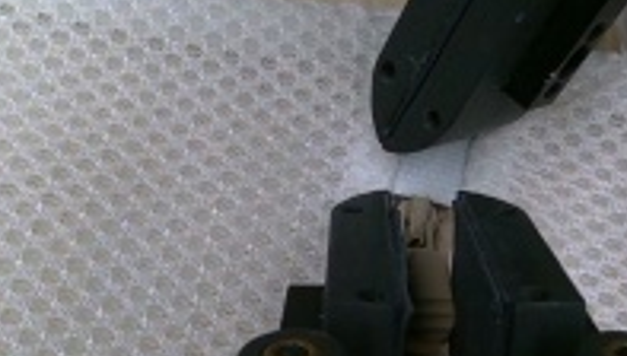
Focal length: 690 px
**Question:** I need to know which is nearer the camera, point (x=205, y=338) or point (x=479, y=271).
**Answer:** point (x=479, y=271)

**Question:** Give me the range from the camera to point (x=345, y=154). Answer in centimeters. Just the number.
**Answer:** 12.2

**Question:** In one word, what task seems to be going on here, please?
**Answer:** Gripping

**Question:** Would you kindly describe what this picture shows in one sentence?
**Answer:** A dark gripper holds a tan object above a pale surface with a honeycomb-like pattern, while another dark, angular device reaches in from the top right.

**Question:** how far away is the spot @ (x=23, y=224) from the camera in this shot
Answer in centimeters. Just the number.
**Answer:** 11.7

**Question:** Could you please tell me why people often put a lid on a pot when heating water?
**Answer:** A lid traps heat and steam, so the water boils sooner and less energy is used.

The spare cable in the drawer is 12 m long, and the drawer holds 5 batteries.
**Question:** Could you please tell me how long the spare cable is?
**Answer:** It is 12 m long.

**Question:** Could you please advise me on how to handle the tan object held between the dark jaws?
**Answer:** Keep a steady, gentle grip on it so that it doesn't slip or get crushed.

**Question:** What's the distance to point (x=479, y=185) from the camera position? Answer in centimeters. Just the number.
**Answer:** 11.4

